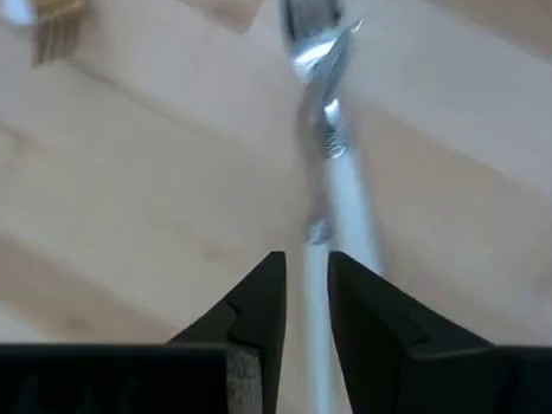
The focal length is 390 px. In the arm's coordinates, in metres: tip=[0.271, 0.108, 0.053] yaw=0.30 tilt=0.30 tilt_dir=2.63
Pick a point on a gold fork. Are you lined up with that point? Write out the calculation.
Gold fork: pixel (64, 15)
Going straight down, the gripper lands at: (326, 227)
Offset right in the image ≈ -0.118 m
Offset up in the image ≈ 0.093 m
Image right, in the arm's axes = (cos(yaw), sin(yaw)) = (cos(0.30), sin(0.30)) = (0.955, 0.296)
Image up, in the arm's axes = (-sin(yaw), cos(yaw)) = (-0.296, 0.955)
Move = offset right · image right + offset up · image up = -0.118 · (0.955, 0.296) + 0.093 · (-0.296, 0.955) = (-0.140, 0.054) m
Goal = tip + move = (0.271, 0.108) + (-0.140, 0.054) = (0.131, 0.162) m
Length of the move = √((-0.140)² + 0.054²) = 0.150 m
Lined up (within 0.02 m)? 0.150 ≥ 0.02, so no
